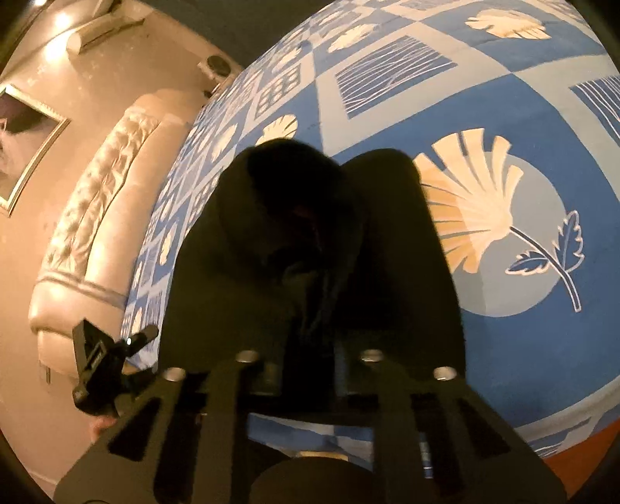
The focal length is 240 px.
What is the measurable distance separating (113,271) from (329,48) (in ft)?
3.98

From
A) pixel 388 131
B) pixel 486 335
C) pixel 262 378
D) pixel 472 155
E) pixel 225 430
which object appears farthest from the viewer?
pixel 388 131

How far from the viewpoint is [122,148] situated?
3.468ft

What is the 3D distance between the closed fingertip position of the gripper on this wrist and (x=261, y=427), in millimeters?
137

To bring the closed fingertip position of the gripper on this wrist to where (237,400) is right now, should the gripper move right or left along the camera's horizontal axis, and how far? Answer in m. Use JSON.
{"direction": "left", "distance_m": 0.022}

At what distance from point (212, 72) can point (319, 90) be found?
8.355ft

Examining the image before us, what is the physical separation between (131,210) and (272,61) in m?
1.01

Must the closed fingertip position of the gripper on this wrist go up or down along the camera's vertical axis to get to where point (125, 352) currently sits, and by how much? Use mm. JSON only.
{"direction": "down", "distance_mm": 78}

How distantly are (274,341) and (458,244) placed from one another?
0.375ft

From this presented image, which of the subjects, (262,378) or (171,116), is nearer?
(262,378)

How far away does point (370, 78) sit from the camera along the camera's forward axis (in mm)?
241

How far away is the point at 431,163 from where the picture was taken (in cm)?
15.1

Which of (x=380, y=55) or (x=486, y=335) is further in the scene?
(x=380, y=55)

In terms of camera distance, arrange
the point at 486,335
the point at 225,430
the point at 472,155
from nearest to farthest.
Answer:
the point at 225,430 < the point at 486,335 < the point at 472,155

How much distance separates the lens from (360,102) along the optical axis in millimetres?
235

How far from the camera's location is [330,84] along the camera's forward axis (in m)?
0.30

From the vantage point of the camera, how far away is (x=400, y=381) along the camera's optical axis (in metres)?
0.06

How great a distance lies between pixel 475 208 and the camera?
12.0 centimetres

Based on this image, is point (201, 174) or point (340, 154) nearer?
point (340, 154)

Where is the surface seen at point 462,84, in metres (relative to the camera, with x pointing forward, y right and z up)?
(0.146, 0.141, 0.153)

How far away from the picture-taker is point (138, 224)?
3.306ft

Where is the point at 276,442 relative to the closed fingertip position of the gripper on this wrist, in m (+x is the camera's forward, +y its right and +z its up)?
(0.022, -0.031, -0.129)

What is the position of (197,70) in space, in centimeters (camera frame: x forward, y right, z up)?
(188.6, -128.0, 201.0)

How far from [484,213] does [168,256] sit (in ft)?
2.17

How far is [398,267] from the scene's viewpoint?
0.13 metres

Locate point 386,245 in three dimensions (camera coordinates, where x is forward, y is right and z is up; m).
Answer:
(0.136, 0.045, 0.002)

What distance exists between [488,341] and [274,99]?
1.835 ft
